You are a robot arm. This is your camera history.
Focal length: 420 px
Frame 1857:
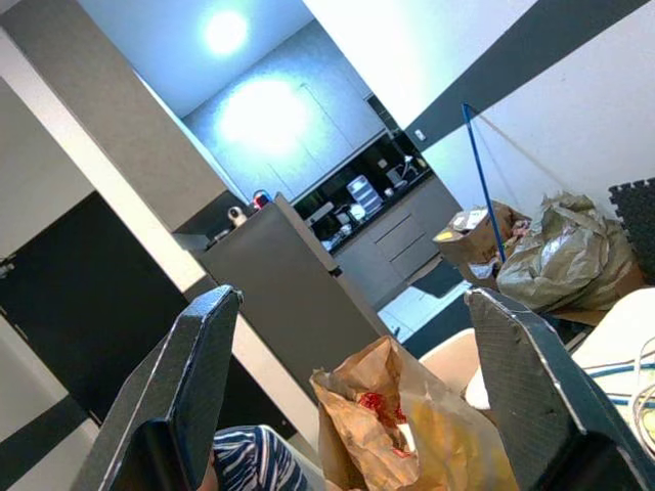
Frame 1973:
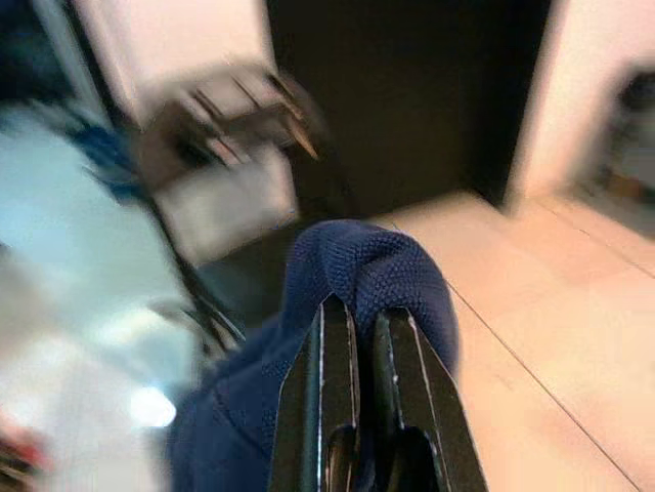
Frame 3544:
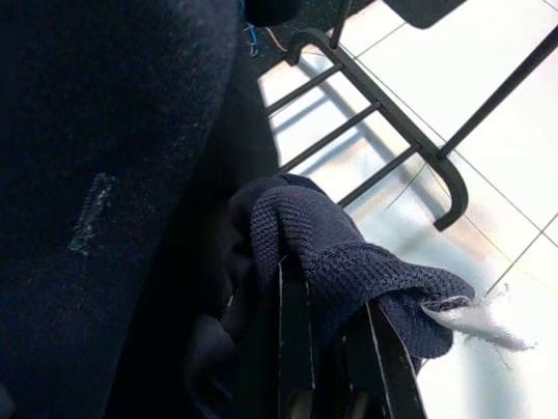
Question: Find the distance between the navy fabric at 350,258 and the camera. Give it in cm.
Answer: 8.4 cm

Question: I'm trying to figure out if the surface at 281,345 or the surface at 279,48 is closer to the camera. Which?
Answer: the surface at 281,345

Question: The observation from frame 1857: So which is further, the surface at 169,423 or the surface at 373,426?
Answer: the surface at 373,426

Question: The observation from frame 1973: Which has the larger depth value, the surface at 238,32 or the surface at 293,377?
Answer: the surface at 238,32

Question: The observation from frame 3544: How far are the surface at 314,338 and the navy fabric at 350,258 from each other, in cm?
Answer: 1.7 cm

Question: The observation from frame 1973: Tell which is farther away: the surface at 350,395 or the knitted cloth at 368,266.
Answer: the knitted cloth at 368,266

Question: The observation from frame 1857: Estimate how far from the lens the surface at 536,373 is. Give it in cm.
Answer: 7.8 cm

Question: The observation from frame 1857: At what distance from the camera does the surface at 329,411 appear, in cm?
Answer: 52.8 cm

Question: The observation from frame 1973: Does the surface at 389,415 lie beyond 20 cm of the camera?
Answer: no

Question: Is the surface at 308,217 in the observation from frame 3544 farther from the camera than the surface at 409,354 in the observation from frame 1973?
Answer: yes

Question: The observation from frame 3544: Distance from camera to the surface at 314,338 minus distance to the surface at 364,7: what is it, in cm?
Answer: -91.8 cm

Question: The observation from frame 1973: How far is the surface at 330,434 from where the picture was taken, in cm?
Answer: 6.5 cm

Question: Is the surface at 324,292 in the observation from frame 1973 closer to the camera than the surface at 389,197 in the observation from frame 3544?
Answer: yes

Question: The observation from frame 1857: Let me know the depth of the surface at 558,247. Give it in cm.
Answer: 128.4 cm

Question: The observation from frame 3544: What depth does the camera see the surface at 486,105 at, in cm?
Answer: 60.5 cm

